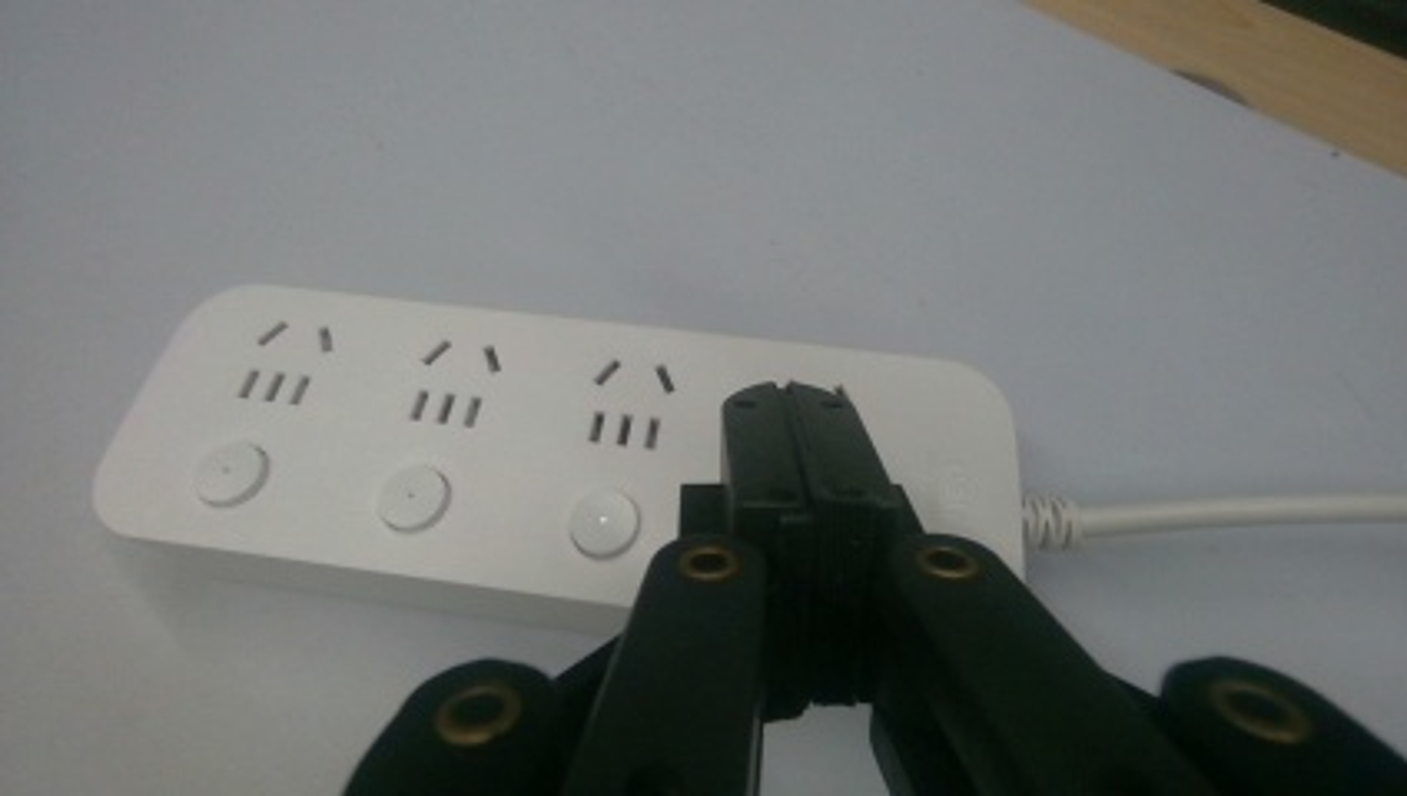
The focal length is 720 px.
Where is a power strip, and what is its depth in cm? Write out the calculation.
Position in the image: (389, 449)
Edges: (547, 621), (580, 324)
Span in the image = sqrt((580 - 547)^2 + (621 - 324)^2) = 299 px
Real span: about 6.9 cm
Distance = focal length * real span / span in the image = 720 * 6.9 / 299 = 16.6 cm
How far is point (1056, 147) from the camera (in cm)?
25.0
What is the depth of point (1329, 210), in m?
0.24
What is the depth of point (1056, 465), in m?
0.19
